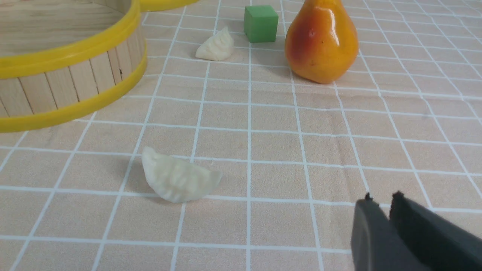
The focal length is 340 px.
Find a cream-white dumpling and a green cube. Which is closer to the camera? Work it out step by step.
Cream-white dumpling: at (179, 180), depth ≈ 25.4 cm
Green cube: at (261, 18), depth ≈ 43.6 cm
Compare the depths: 25.4 < 43.6
Answer: cream-white dumpling
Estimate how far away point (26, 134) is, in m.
0.302
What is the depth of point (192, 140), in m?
0.312
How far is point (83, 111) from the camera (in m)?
0.322
